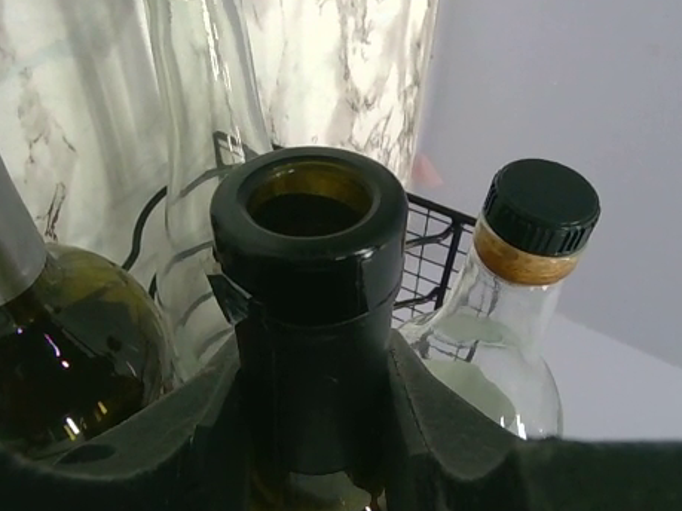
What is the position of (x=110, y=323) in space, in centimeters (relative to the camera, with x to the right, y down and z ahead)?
(-6.5, 1.9, 16.4)

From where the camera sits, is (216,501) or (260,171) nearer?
(216,501)

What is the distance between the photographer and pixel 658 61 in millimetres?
420

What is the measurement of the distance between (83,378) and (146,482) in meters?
0.116

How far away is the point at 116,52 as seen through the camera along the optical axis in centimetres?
21.5

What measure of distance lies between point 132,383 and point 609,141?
438 millimetres

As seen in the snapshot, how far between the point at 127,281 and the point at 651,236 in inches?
18.71

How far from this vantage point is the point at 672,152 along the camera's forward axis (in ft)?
1.492

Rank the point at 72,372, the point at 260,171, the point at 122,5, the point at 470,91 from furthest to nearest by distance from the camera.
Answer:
the point at 470,91 > the point at 122,5 > the point at 72,372 > the point at 260,171

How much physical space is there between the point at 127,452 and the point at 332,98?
1.084 ft

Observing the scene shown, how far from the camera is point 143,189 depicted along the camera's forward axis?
25.6 cm

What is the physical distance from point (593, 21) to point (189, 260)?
345 millimetres

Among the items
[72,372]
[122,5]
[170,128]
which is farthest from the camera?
[170,128]

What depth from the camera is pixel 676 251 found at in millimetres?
505

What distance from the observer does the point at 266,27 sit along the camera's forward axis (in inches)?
11.29

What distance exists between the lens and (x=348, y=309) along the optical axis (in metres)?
0.090

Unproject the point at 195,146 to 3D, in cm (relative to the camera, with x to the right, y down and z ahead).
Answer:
(-6.6, -4.9, 26.3)

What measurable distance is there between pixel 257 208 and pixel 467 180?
19.74 inches

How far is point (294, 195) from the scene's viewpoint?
10.4cm

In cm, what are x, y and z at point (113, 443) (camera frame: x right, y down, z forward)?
(-2.9, 2.4, 7.4)

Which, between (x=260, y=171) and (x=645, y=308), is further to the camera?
(x=645, y=308)

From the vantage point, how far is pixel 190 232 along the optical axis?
0.274 m

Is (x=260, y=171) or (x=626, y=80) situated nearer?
(x=260, y=171)
